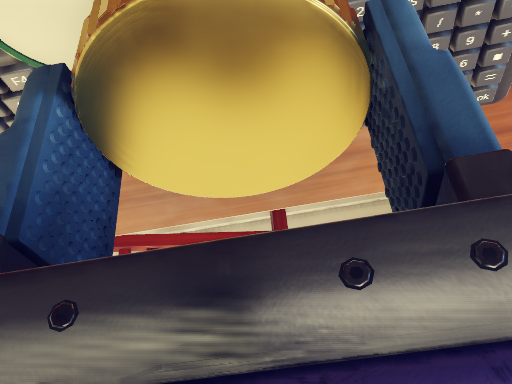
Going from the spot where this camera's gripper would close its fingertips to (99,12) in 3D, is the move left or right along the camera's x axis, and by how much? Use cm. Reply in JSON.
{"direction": "left", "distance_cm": 2.5}

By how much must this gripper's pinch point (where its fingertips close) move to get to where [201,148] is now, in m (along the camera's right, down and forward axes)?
(-0.007, 0.017, 0.001)

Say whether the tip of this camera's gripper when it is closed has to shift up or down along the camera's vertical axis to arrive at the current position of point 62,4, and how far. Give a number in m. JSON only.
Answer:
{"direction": "up", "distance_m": 0.030}

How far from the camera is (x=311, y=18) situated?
0.319ft

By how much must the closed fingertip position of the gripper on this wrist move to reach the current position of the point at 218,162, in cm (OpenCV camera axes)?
(-0.3, 2.0, 0.6)

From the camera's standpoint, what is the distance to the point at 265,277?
0.065 meters

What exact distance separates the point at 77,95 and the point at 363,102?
0.071 metres

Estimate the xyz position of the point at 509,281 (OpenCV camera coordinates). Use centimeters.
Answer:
(3.3, 1.2, 5.9)

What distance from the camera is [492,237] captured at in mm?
63

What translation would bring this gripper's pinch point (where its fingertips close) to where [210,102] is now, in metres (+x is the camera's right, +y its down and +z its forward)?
(-0.003, 0.007, -0.013)

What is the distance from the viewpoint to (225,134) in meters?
0.125

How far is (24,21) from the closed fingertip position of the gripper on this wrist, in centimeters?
7.5

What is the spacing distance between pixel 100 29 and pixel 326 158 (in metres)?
0.071

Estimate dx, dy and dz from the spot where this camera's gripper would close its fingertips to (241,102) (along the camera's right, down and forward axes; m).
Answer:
(0.004, 0.007, -0.012)

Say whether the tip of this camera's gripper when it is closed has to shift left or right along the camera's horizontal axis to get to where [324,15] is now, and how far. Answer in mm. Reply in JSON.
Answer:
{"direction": "right", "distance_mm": 23}

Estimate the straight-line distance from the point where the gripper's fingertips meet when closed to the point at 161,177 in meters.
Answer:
0.034

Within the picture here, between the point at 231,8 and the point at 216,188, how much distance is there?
63mm

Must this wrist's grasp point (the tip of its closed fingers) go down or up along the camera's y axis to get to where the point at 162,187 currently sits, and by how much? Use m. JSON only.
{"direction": "down", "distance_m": 0.028}

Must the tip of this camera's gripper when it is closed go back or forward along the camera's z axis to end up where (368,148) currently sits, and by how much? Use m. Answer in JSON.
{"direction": "forward", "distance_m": 0.275}

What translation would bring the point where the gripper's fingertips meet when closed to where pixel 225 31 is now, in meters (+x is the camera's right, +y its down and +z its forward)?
(0.002, -0.005, -0.030)
